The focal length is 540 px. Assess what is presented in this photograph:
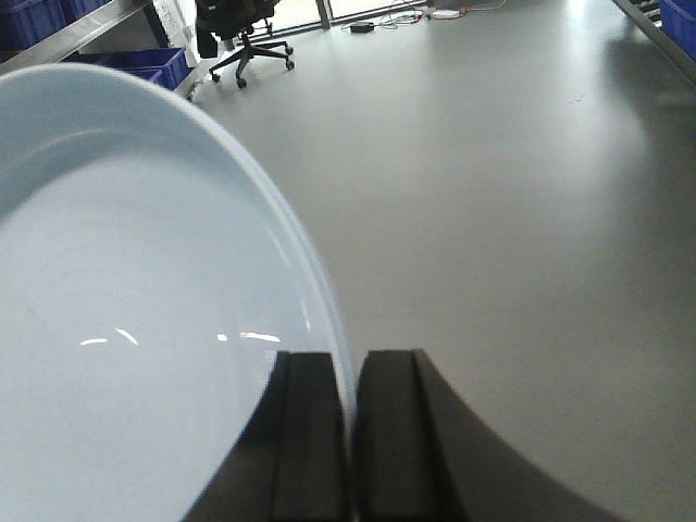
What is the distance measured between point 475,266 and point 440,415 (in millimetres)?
1580

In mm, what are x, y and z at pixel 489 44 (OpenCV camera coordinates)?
(806, -1110, 3032)

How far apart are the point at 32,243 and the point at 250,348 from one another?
0.075 metres

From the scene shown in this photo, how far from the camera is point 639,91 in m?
2.187

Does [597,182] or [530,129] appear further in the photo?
[530,129]

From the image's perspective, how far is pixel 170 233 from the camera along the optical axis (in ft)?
0.505

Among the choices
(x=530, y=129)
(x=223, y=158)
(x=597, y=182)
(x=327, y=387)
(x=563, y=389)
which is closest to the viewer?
(x=327, y=387)

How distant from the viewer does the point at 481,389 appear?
4.195ft

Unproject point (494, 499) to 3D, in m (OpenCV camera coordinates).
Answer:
(0.018, 0.032, 0.067)

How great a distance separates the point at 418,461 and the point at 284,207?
7.4 cm

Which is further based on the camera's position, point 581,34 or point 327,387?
point 581,34

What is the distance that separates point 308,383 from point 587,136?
2179 millimetres

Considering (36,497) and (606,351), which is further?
(606,351)

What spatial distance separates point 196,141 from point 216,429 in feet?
0.252

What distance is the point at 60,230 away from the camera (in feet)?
0.528

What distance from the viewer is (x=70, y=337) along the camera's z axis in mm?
160

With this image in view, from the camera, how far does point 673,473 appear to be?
3.351 ft

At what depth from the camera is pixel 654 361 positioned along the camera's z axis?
121.8 cm

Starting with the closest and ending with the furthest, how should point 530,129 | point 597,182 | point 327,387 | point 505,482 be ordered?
1. point 505,482
2. point 327,387
3. point 597,182
4. point 530,129

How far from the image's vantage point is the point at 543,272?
153.0cm

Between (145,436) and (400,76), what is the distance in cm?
305.3

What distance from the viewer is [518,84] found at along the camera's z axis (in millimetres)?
2540

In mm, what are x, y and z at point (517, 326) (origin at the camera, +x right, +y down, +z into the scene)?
(444, 220, 1400)
